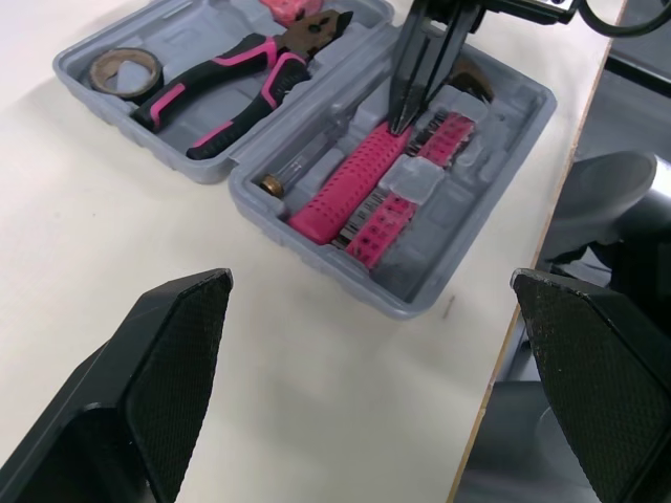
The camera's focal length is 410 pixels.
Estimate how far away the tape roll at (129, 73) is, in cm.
24.9
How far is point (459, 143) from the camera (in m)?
0.24
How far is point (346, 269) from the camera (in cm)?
18.8
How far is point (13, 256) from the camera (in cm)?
18.5
